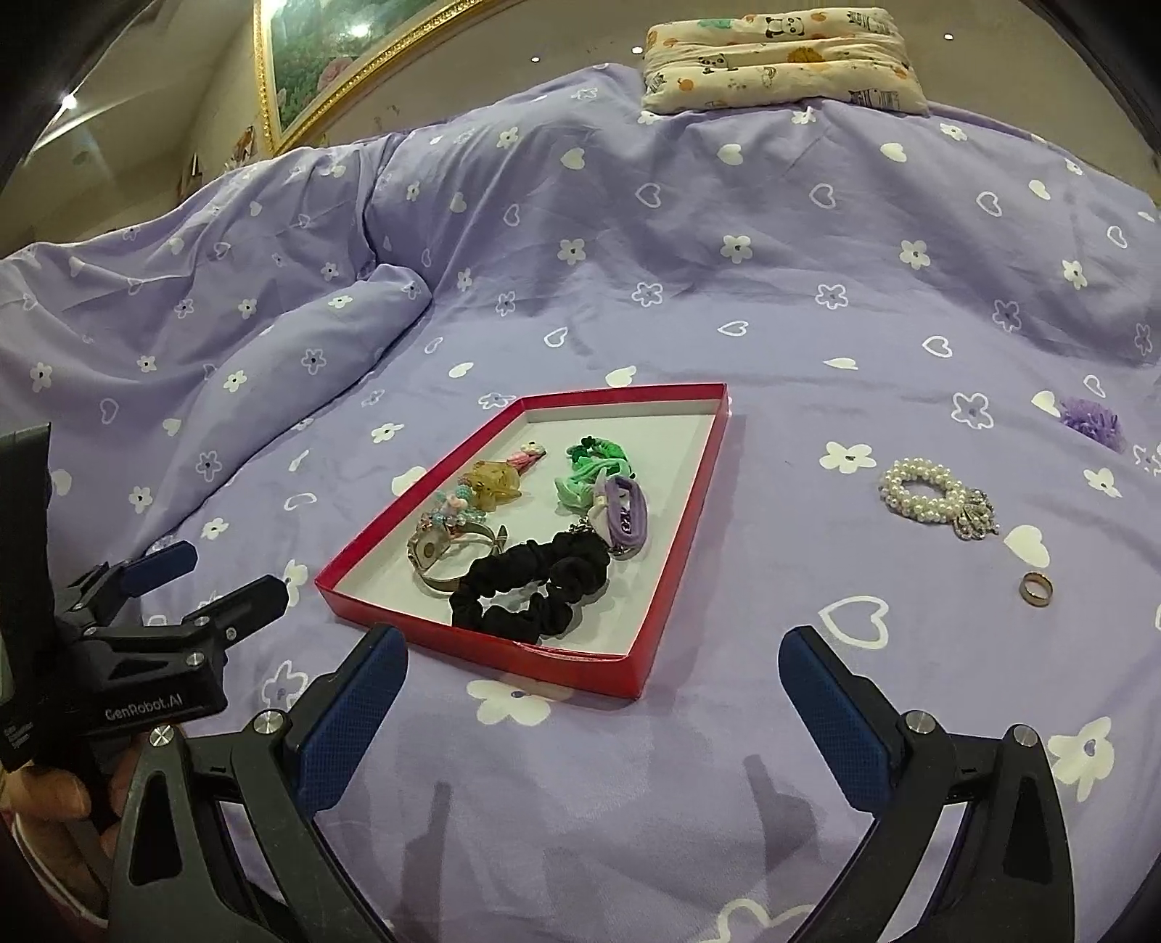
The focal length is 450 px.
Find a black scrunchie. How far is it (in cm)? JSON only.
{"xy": [574, 564], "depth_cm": 21.9}
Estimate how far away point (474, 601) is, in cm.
21.5
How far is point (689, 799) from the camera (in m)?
0.122
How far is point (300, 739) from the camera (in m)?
0.061
